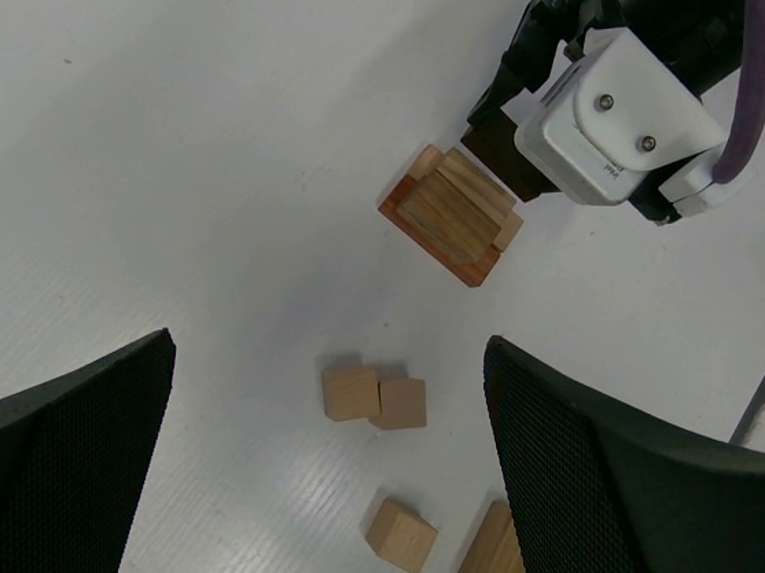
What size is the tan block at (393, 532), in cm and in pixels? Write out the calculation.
Actual size ≈ 3.8 cm
Edges: (374, 522), (428, 551)
Size in pixels = √((428 - 374)² + (551 - 522)²) = 61 px
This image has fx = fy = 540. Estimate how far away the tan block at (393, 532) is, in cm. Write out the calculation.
Distance = focal length · actual size / size in pixels = 540 · 3.8 / 61 = 33.6 cm
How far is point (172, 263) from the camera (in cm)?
34.2
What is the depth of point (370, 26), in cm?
39.4
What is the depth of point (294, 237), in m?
0.36
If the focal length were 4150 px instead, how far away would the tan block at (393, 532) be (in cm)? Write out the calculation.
Distance = focal length · actual size / size in pixels = 4150 · 3.8 / 61 = 258.5 cm
